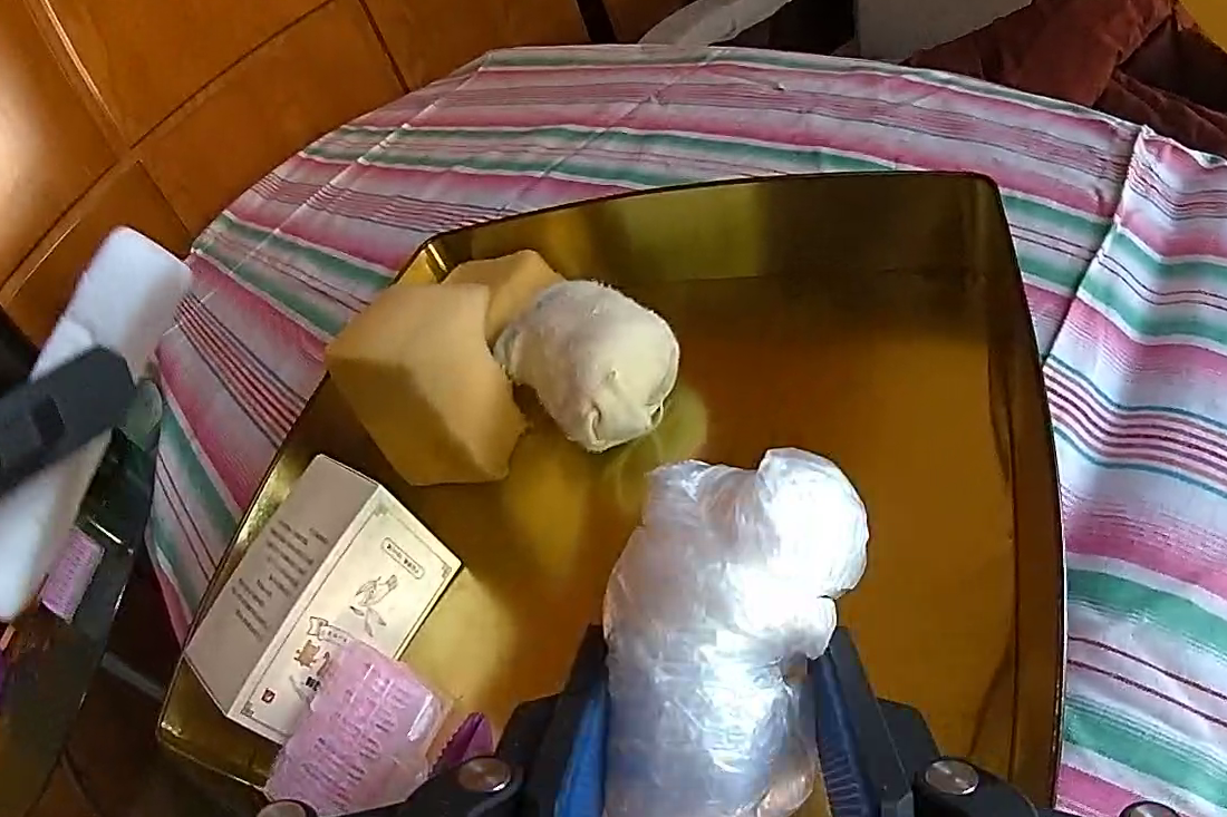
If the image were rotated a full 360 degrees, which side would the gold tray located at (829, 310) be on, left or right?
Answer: right
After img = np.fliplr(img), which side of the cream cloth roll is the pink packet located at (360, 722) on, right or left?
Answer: right
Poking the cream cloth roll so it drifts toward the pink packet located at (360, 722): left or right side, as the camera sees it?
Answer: right
